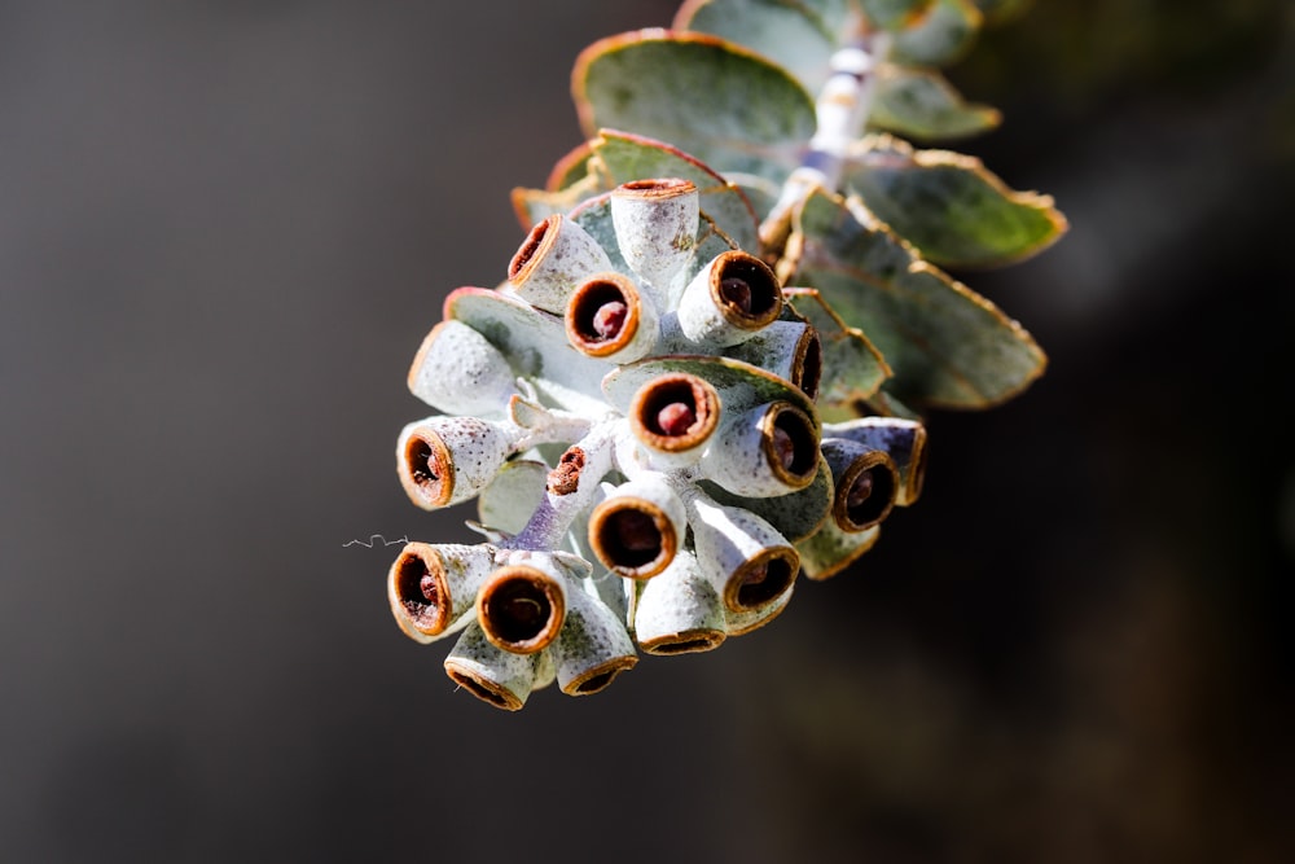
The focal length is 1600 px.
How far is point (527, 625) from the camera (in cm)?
11.4
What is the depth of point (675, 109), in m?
0.17
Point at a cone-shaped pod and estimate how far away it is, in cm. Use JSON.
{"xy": [452, 457], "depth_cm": 11.9}
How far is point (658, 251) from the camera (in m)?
0.12
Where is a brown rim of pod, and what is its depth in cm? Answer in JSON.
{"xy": [675, 412], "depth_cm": 11.2}
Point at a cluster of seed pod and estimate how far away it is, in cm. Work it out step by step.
Location: (630, 455)
Endpoints: (447, 669), (781, 288)
Size in the image = √((781 − 447)² + (669 − 288)²) = 507 px
Physical size ≈ 3.8 cm
Depth = focal length × physical size / size in the image = 1600 × 3.8 / 507 = 12.0 cm
